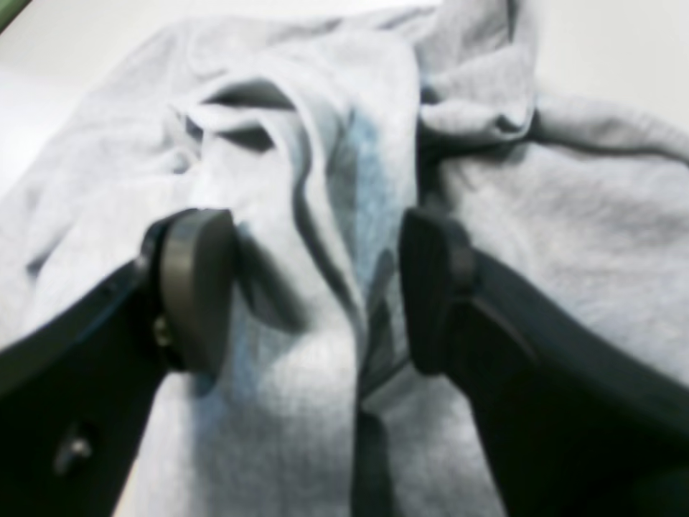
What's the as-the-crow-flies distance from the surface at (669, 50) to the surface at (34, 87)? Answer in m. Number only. 0.469
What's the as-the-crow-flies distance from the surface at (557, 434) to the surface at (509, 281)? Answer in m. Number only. 0.031
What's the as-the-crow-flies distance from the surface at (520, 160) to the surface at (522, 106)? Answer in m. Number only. 0.027
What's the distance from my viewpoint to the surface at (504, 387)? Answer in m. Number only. 0.072
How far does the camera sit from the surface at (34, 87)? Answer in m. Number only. 0.340
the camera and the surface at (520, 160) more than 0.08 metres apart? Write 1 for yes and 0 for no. 1
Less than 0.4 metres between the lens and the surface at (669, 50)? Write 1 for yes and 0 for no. 1
